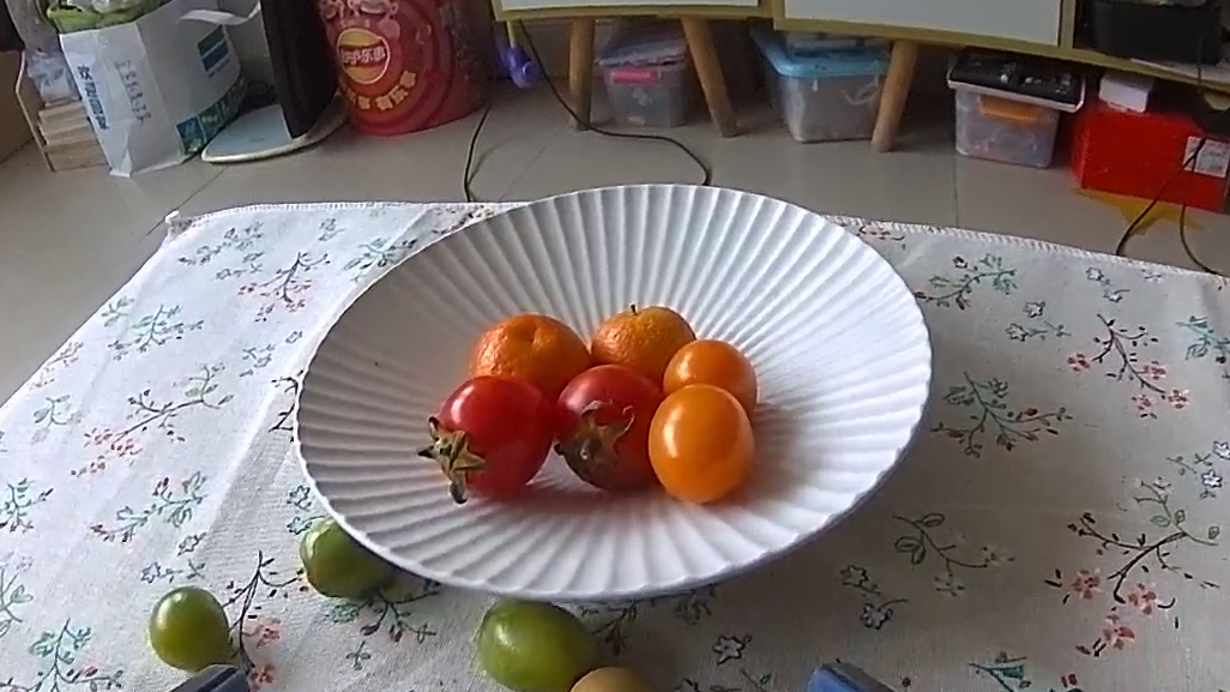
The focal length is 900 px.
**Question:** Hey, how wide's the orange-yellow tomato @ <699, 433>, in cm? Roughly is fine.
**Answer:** ~3 cm.

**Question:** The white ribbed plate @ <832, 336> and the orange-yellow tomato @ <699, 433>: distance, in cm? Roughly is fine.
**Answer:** ~8 cm.

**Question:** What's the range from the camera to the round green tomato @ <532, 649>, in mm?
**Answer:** ~232 mm.

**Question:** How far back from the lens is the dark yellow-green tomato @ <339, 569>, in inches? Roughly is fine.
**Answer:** ~11 in.

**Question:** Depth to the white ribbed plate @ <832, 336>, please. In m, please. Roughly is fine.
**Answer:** ~0.29 m.

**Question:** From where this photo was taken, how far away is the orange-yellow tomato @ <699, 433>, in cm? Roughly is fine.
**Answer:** ~24 cm.

